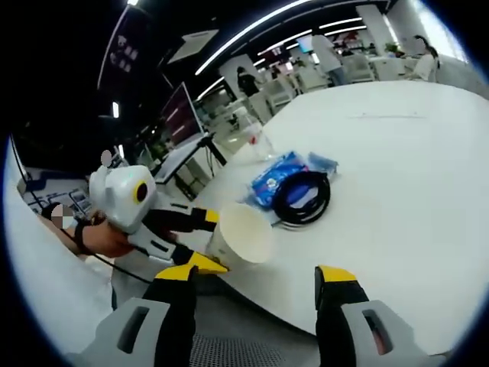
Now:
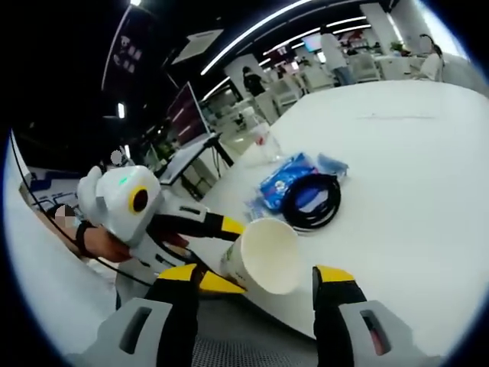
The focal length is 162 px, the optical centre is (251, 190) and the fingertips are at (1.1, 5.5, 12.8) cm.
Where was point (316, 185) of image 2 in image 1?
[306, 182]
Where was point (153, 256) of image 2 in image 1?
[149, 242]
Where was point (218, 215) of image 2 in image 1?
[203, 209]
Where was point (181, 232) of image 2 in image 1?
[175, 227]
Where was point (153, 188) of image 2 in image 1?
[151, 184]
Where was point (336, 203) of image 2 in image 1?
[326, 199]
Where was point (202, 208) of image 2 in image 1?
[189, 204]
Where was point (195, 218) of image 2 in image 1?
[184, 212]
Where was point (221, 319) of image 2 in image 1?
[220, 314]
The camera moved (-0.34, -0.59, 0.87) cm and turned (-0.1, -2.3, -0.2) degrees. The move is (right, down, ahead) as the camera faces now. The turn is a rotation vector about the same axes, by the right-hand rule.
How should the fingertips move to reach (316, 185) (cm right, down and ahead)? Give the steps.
Match in image 1: (306, 182)
Lens distortion: small
With the camera's turn undone = (306, 182) rotated by (0.1, 2.3, 0.2) degrees = (313, 182)
Shift in x = 313 - 316 = -3 px, too small to triangulate
Estimated depth ~ 29.4 cm
Right of the camera ~ 12.5 cm
Down from the camera ~ -1.0 cm
From the fingertips = (right, down, depth) - fingertips = (12.5, -1.0, 29.4) - (1.1, 5.5, 12.8) = (11.4, -6.5, 16.6) cm
Would the fingertips close on that exact spot? no
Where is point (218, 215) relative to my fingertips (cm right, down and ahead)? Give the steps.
Match in image 1: (203, 209)
Lens distortion: small
With the camera's turn undone = (203, 209) rotated by (0.1, 2.3, 0.2) degrees = (210, 208)
Shift in x = 210 - 218 = -8 px, too small to triangulate
Estimated depth ~ 18.8 cm
Right of the camera ~ -4.0 cm
Down from the camera ~ 2.9 cm
From the fingertips = (right, down, depth) - fingertips = (-4.0, 2.9, 18.8) - (1.1, 5.5, 12.8) = (-5.1, -2.6, 6.0) cm
Would the fingertips close on that exact spot? no
